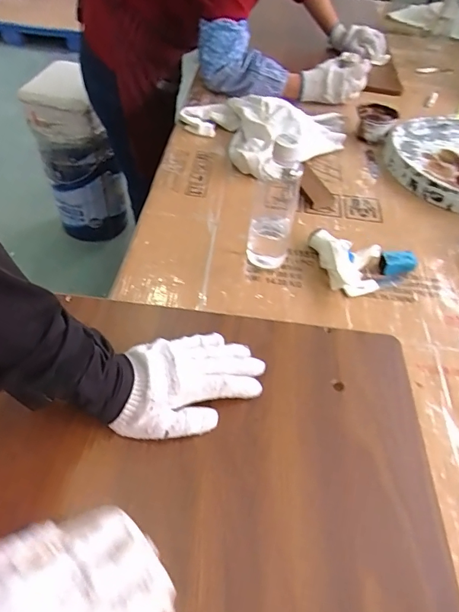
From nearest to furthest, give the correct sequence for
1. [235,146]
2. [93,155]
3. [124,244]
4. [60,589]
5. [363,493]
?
[60,589]
[363,493]
[235,146]
[93,155]
[124,244]

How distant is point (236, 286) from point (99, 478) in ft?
0.952

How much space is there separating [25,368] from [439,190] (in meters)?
0.661

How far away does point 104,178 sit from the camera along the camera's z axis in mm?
1541

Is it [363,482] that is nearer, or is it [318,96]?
[363,482]

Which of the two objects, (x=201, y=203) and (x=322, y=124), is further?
(x=322, y=124)

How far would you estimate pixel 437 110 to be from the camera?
3.022ft

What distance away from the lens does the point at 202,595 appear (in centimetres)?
34.3

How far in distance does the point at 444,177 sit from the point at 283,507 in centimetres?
61.2

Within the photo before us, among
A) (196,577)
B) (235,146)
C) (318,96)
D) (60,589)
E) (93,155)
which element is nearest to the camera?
(60,589)

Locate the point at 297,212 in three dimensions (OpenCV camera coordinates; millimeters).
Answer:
(109, -150, 680)

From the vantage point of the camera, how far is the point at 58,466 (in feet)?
1.307

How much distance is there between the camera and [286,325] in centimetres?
52.6

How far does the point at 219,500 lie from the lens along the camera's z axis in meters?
0.381

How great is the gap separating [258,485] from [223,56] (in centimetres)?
81.3

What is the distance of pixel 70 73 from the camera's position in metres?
1.192

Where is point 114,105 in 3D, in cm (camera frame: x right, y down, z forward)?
(-28.7, -49.9, 105.7)

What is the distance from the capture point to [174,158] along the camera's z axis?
2.491ft

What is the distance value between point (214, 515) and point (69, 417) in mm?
169

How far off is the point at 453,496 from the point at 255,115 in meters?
0.679

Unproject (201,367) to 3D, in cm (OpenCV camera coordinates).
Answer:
(-2.9, 6.4, 44.7)

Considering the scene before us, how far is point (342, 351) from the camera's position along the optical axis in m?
0.507

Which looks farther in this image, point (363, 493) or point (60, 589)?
point (363, 493)
